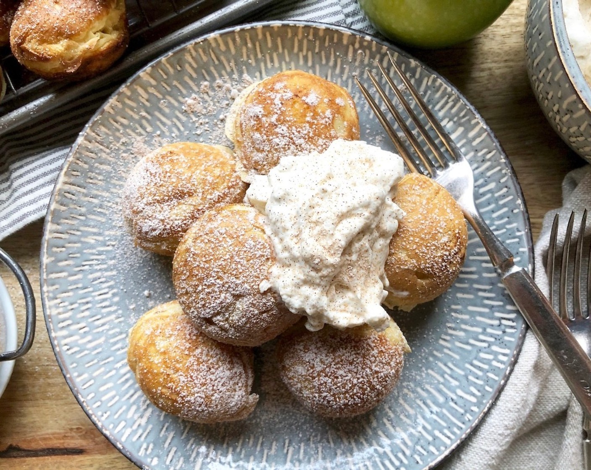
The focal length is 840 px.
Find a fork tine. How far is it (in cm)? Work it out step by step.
Position in the image: (427, 111)
Opposite edges: (388, 53), (456, 158)
Span in the image = √((456 − 388)² + (158 − 53)²) = 125 px
True span ≈ 5.2 cm
Distance = focal length × true span ÷ span in the image = 840 × 5.2 ÷ 125 = 34.9 cm
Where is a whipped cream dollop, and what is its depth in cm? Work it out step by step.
Position in the image: (331, 231)
Opposite edges: (331, 144), (334, 325)
Span in the image = √((334 − 331)² + (325 − 144)²) = 181 px
True span ≈ 6.6 cm
Distance = focal length × true span ÷ span in the image = 840 × 6.6 ÷ 181 = 30.6 cm
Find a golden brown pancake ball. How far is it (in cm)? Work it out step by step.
Position in the image: (229, 278)
Opposite edges: (210, 210), (249, 345)
Span in the image = √((249 − 210)² + (345 − 210)²) = 141 px
True span ≈ 5.2 cm
Distance = focal length × true span ÷ span in the image = 840 × 5.2 ÷ 141 = 31.0 cm
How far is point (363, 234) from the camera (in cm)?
30.9
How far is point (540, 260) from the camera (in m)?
0.359
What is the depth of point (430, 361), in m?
0.358
